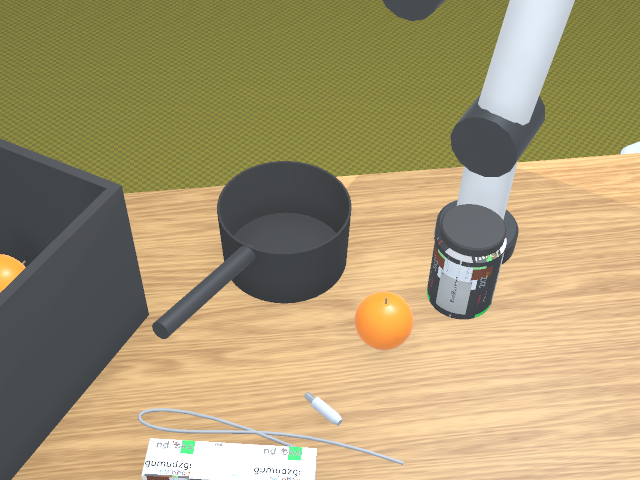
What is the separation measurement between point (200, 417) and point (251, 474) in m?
0.117

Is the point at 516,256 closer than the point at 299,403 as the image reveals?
No

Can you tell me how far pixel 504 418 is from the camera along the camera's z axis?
955 millimetres

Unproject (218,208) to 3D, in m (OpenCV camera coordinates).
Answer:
(-0.127, -0.040, 1.050)

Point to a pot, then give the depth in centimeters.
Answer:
[274,223], 116.1 centimeters

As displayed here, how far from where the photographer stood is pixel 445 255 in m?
0.984

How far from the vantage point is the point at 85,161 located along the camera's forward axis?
253.2 cm

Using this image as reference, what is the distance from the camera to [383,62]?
9.571ft

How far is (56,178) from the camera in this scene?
0.922m

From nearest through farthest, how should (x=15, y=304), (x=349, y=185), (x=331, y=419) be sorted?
(x=15, y=304) → (x=331, y=419) → (x=349, y=185)

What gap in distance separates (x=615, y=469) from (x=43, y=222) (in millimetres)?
712

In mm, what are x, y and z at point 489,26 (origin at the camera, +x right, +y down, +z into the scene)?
(626, -788, 3088)

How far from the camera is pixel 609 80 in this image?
2.862 meters

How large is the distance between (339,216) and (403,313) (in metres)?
0.195

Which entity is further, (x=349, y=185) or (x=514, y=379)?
(x=349, y=185)

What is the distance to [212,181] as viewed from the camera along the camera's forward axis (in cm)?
247.8

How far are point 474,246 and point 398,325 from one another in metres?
0.127

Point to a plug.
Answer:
(324, 409)

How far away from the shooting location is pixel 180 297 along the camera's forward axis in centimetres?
107.2
